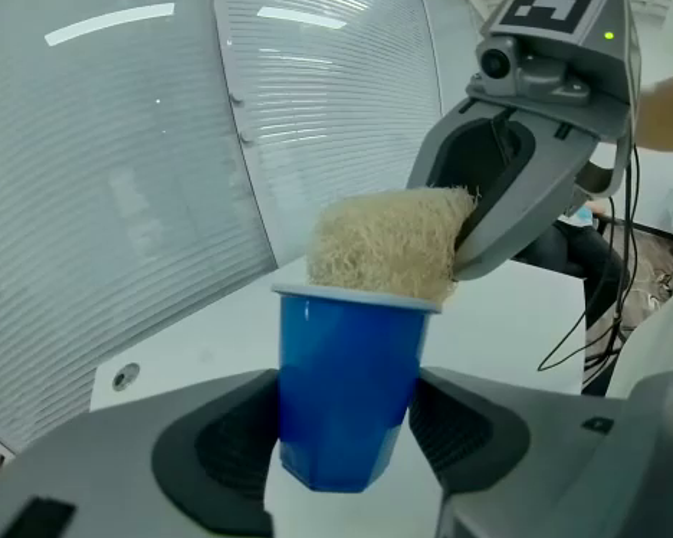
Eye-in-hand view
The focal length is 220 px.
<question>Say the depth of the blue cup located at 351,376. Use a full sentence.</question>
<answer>The blue cup located at 351,376 is at a depth of 8.2 centimetres.</answer>
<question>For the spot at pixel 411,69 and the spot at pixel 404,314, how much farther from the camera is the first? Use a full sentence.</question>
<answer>The spot at pixel 411,69 is farther from the camera than the spot at pixel 404,314 by 60.2 centimetres.</answer>
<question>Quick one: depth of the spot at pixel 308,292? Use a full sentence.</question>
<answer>The distance from the camera to the spot at pixel 308,292 is 8.5 centimetres.</answer>
